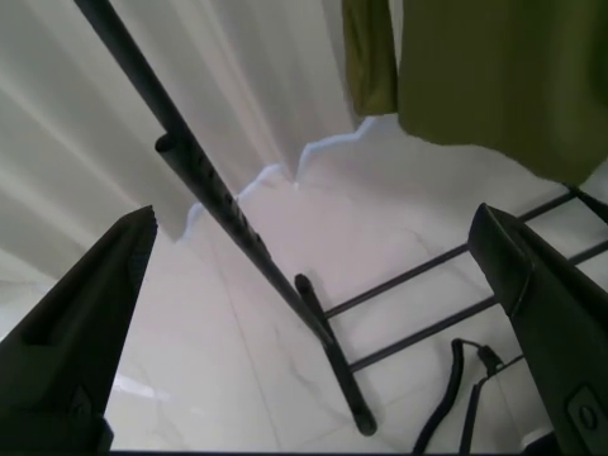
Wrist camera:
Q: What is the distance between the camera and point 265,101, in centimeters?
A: 107.9
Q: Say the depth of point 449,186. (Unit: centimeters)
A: 113.6
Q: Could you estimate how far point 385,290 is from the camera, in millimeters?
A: 1029
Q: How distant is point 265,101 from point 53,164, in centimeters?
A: 55.9
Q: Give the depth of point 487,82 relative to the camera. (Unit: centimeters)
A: 55.9
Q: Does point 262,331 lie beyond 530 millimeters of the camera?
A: Yes.
